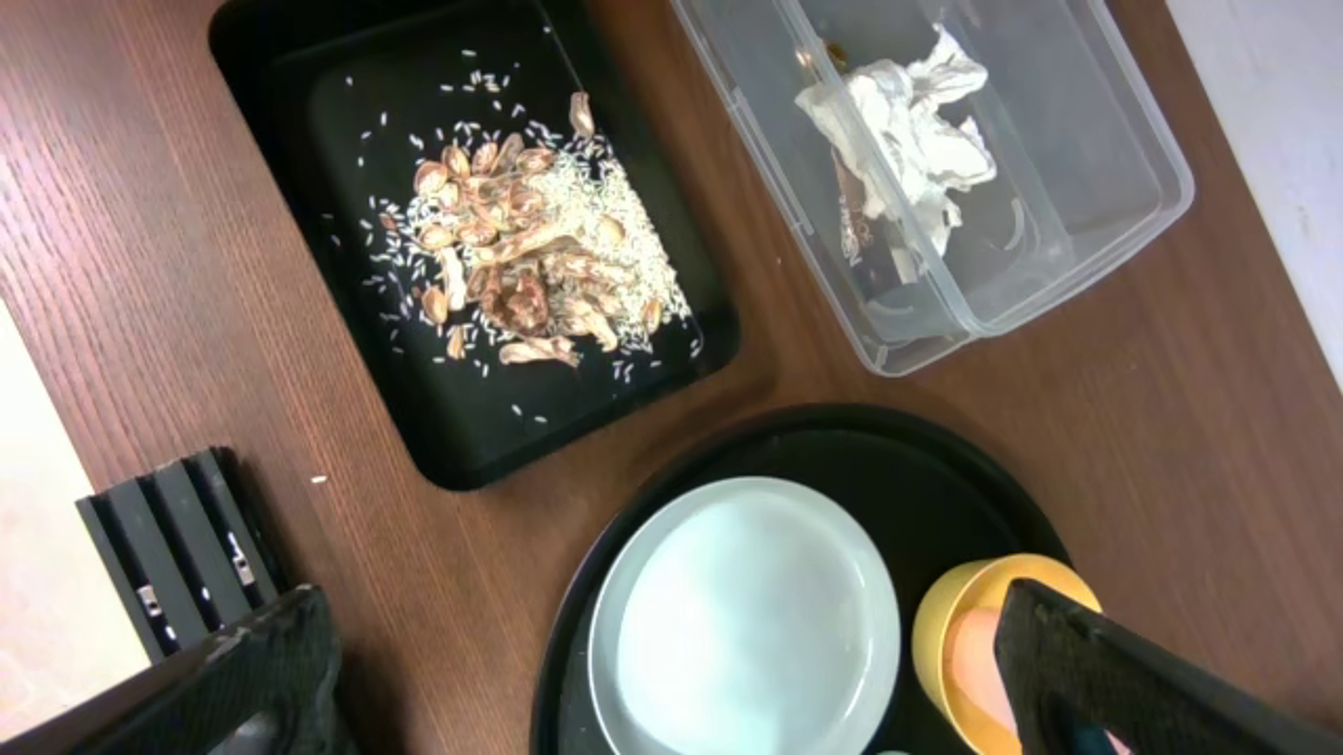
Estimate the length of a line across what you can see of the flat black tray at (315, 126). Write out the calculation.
Real span ≈ 20.1 cm
Edge pixels: (318, 263), (637, 107)
Span in the image = sqrt((637 - 318)^2 + (263 - 107)^2) = 355 px
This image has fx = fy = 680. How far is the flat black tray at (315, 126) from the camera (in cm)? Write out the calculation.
Distance = focal length * real span / span in the image = 680 * 20.1 / 355 = 38.5 cm
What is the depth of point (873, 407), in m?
0.428
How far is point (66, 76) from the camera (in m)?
0.340
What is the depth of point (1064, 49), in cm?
41.7
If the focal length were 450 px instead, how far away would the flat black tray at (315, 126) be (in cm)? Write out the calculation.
Distance = focal length * real span / span in the image = 450 * 20.1 / 355 = 25.5 cm
